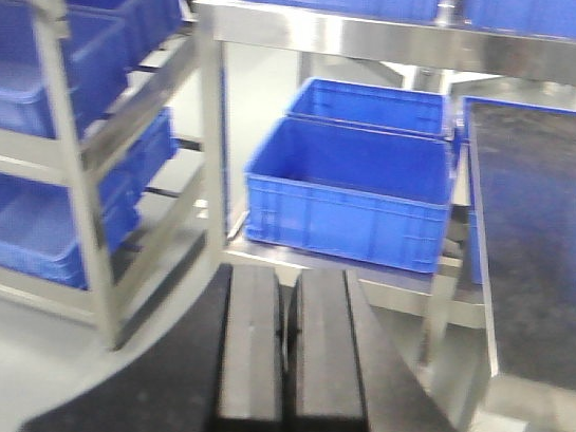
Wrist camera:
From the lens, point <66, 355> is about 134.5 centimeters away.
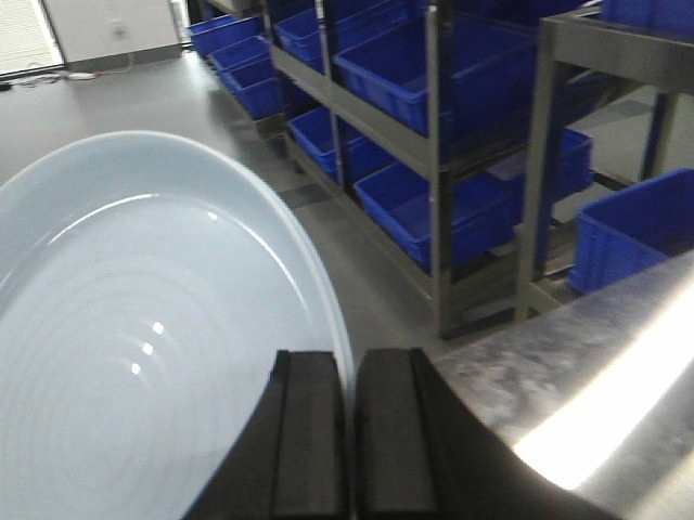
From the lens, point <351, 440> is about 10.0 centimeters away.
